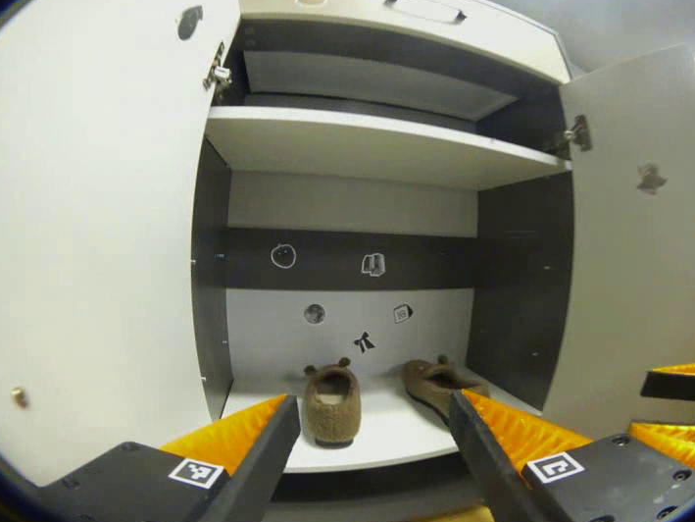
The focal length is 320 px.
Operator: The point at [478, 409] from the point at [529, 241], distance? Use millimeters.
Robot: about 433 mm
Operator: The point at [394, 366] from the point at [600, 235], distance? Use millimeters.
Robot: about 467 mm
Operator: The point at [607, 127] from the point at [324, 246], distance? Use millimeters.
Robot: about 507 mm
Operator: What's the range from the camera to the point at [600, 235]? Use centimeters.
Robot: about 30.8 cm
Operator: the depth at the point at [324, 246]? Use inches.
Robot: about 22.0 in
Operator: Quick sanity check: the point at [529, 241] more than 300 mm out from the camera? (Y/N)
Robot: Y
